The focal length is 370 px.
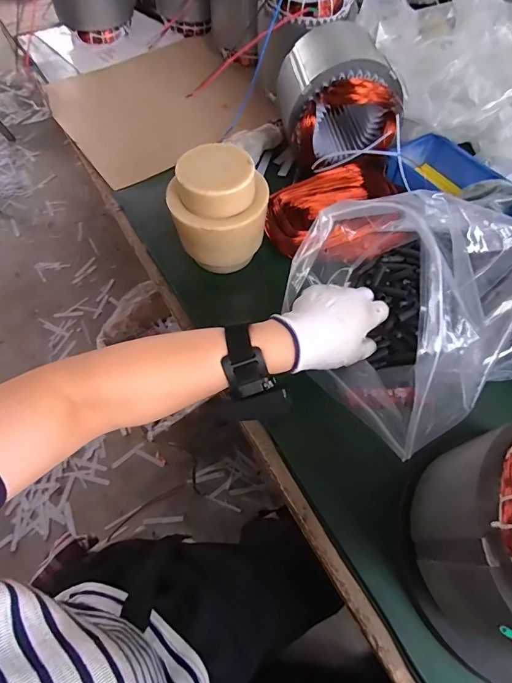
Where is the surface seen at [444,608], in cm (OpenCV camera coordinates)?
(13.8, 19.5, 27.1)

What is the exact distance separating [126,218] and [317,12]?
42.6 centimetres

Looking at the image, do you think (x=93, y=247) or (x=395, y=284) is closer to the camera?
(x=395, y=284)

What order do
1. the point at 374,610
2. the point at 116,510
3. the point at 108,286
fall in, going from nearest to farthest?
the point at 374,610 < the point at 116,510 < the point at 108,286

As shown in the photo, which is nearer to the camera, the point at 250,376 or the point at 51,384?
the point at 51,384

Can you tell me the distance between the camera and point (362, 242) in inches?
19.05

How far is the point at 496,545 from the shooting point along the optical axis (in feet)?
0.69

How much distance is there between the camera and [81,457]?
45.27 inches

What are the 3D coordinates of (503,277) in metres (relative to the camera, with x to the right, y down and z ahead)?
(0.245, -0.064, 0.366)

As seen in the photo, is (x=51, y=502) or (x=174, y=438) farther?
(x=51, y=502)

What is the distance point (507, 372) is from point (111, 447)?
43.63 inches

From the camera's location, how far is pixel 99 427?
0.30m

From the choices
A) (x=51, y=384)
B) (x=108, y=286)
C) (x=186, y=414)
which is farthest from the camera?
(x=108, y=286)

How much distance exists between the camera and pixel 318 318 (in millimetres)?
338

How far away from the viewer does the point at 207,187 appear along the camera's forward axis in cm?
38.2

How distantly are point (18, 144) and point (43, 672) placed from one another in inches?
103.01

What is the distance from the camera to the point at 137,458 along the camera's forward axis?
115.5 cm

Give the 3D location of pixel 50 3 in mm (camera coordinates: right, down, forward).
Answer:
(-507, -831, 911)

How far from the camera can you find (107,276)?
155.8 cm

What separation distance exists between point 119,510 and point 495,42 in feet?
4.21

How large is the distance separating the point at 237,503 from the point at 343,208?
0.95 metres

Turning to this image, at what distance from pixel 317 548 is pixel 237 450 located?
0.82 m

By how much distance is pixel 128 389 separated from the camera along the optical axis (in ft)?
1.00
